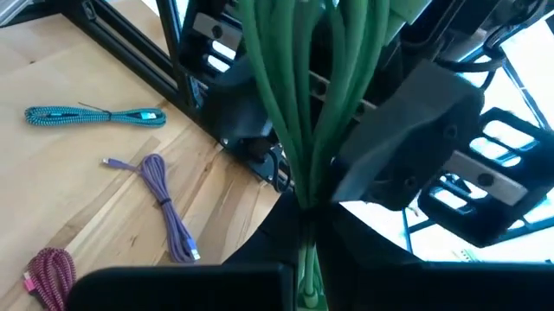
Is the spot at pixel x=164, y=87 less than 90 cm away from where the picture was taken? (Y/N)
Y
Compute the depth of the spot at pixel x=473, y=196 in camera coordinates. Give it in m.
0.135 m
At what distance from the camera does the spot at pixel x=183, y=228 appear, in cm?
36.2 cm
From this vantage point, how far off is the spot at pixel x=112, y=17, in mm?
451 mm
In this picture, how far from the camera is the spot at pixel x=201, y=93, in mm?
483 mm
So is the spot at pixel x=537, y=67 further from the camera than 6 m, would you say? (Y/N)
N
